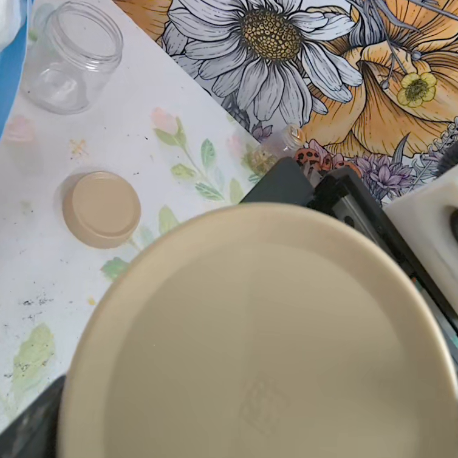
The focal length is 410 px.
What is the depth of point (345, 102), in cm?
71.9
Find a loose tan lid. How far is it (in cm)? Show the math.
Location: (101, 210)
Opposite edges: (61, 210), (141, 210)
Size in the image = 141 − 61 = 80 px
Real size ≈ 8.5 cm
Depth = focal length × real size / size in the image = 410 × 8.5 / 80 = 43.6 cm
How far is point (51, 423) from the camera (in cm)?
7.9
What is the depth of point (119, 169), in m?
0.516
